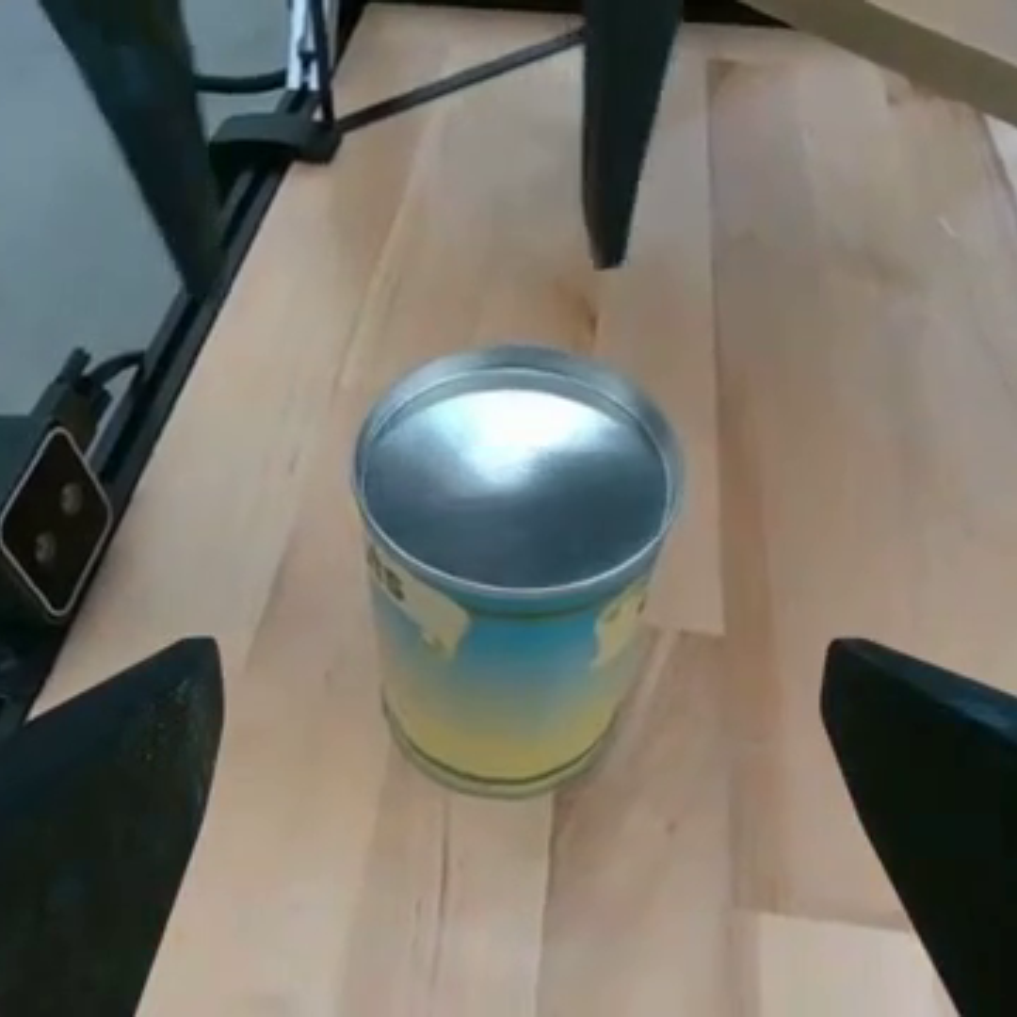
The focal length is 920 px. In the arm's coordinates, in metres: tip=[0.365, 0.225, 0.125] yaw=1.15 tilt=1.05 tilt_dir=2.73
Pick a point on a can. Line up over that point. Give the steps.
Can: pixel (518, 470)
Going straight down, the gripper lands at: (503, 973)
Gap right in the picture ≈ 0.003 m
Gap up in the picture ≈ 0.072 m
Picture right, in the arm's axes = (cos(yaw), sin(yaw)) = (cos(1.15), sin(1.15)) = (0.408, 0.913)
Picture up, in the arm's axes = (-sin(yaw), cos(yaw)) = (-0.913, 0.408)
Move = gap right × picture right + gap up × picture up = 0.003 × (0.408, 0.913) + 0.072 × (-0.913, 0.408) = (-0.065, 0.032) m
Target = tip + move = (0.365, 0.225) + (-0.065, 0.032) = (0.300, 0.257) m
Length of the move = √((-0.065)² + 0.032²) = 0.072 m
Already lined up (within 0.02 m)? 0.072 ≥ 0.02, so no
